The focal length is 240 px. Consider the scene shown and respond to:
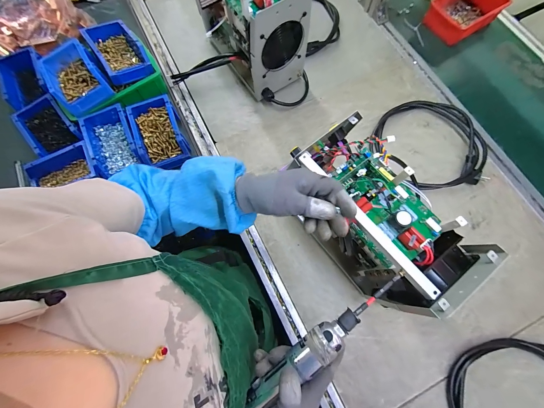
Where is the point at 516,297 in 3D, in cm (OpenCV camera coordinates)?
(53.7, 20.6, 52.8)

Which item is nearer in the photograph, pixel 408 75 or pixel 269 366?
pixel 269 366

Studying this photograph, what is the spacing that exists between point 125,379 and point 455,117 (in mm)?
813

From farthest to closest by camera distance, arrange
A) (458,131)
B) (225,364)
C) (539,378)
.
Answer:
(458,131), (539,378), (225,364)

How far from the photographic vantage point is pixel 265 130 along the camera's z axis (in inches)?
24.92

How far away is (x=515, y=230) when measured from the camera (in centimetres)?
55.5

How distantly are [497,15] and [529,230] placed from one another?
630 mm

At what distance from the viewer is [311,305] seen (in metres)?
0.52

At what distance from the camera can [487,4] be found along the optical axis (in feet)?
2.35

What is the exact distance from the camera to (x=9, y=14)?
625 millimetres

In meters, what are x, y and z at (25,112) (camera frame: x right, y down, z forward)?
(-0.596, -0.221, 0.580)

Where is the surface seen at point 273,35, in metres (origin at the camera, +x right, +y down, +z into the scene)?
(0.003, -0.354, 0.503)

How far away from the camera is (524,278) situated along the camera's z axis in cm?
53.3

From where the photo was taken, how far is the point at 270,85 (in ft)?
2.08

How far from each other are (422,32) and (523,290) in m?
0.74

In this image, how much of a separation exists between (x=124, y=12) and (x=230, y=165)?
835 millimetres

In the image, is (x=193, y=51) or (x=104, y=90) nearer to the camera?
(x=104, y=90)

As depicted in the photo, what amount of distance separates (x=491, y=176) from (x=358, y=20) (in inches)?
22.94

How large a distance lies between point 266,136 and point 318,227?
39.9 cm

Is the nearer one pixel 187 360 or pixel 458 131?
pixel 187 360

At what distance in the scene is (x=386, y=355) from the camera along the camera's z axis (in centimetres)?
50.0

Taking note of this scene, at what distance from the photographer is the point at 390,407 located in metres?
0.47

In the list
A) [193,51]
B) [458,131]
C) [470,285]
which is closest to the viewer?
[470,285]
